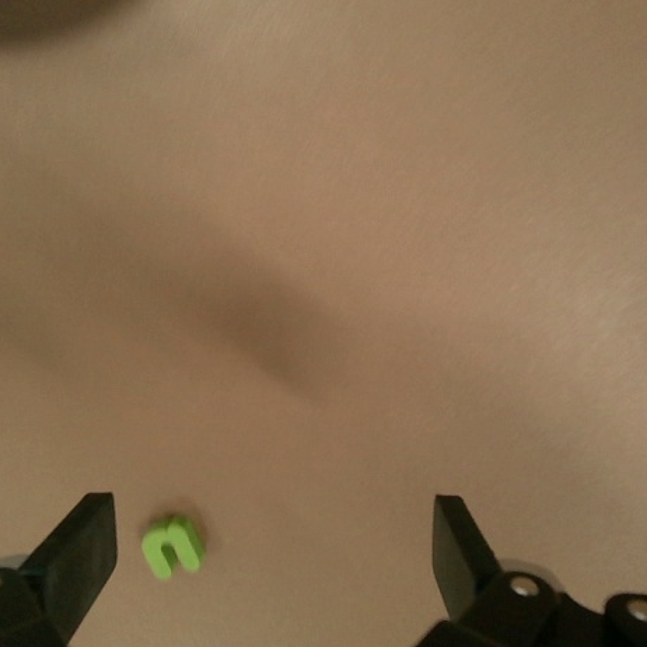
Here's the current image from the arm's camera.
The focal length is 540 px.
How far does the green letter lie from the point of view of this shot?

About 24.2cm.

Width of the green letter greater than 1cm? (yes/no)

Yes.

